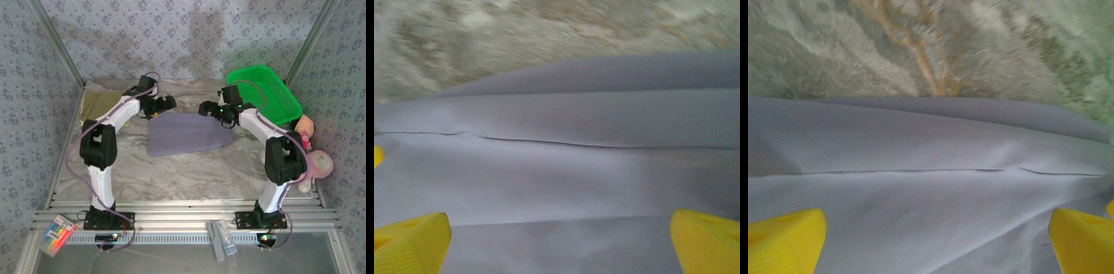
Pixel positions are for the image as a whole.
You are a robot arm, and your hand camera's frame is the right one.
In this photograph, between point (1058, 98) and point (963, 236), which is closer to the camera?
point (963, 236)

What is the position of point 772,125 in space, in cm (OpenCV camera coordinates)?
(-6.5, -0.5, 8.9)

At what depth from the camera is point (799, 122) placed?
3.70 inches

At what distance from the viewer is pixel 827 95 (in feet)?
0.36

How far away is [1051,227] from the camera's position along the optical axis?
9.3cm

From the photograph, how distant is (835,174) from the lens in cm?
11.3

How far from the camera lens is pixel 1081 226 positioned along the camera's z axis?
0.243 ft

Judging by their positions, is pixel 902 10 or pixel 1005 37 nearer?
pixel 902 10

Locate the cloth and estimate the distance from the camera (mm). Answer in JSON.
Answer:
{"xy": [931, 194], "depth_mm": 147}

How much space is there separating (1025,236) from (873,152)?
0.632 feet

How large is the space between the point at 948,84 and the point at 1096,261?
114mm

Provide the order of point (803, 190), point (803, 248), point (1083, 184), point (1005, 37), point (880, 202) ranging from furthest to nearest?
point (1083, 184) > point (1005, 37) > point (880, 202) > point (803, 190) > point (803, 248)

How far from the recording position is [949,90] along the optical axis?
0.15 meters

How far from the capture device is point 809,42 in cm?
10.2

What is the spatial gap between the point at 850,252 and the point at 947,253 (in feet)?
0.24

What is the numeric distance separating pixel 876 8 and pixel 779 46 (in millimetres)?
49

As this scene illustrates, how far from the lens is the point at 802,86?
0.10 m

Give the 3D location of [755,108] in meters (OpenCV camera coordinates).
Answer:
(-0.070, -0.011, 0.086)
